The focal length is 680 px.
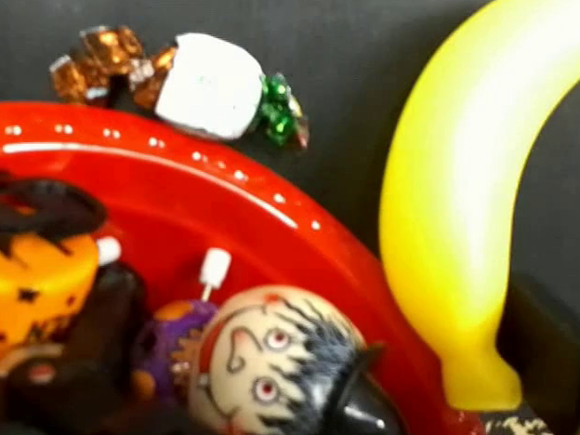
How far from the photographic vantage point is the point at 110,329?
0.407 feet

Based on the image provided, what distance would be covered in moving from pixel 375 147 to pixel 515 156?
0.035 m

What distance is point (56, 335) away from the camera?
0.123 m

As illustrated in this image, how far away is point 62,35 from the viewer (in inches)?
5.99

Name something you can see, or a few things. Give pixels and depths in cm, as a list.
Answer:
- orange toy (9,286): 11.3 cm
- yellow banana (452,180): 15.0 cm
- pale-faced toy (268,361): 13.0 cm
- wrapped candy (211,87): 15.1 cm

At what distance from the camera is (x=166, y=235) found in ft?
0.500

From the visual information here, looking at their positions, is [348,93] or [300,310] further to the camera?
[348,93]

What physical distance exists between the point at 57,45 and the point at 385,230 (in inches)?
3.40

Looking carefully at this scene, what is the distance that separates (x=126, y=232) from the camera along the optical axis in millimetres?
150

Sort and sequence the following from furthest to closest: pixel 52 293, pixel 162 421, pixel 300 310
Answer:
pixel 300 310 > pixel 52 293 > pixel 162 421

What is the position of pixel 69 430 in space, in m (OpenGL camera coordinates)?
(-0.033, -0.032, -0.098)

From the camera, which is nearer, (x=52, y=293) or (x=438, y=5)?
(x=52, y=293)

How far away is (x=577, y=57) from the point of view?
0.158 metres

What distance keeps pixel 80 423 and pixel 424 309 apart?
0.084 m

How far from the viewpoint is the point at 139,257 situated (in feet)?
0.503

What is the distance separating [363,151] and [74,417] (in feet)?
0.346

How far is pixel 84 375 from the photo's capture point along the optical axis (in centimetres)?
10.6

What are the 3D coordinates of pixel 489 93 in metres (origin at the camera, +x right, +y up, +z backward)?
(0.041, 0.026, -0.152)
